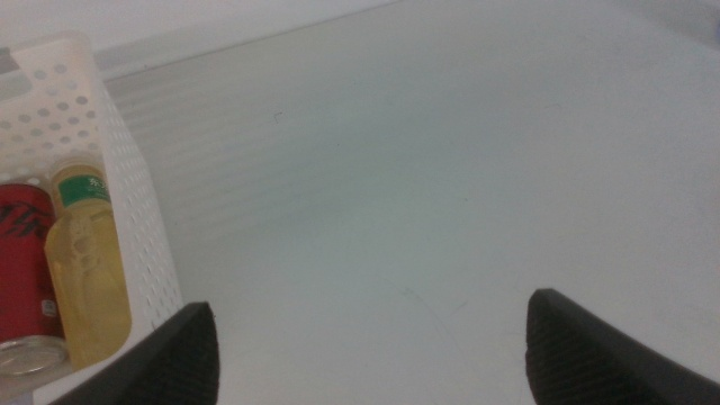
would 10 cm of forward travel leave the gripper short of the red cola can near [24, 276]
Yes.
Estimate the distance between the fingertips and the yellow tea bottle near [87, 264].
29.3 cm.
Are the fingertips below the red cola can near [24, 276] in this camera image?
Yes.
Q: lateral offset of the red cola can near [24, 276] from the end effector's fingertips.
22.7 cm to the left.
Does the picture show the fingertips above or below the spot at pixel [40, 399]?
Above.
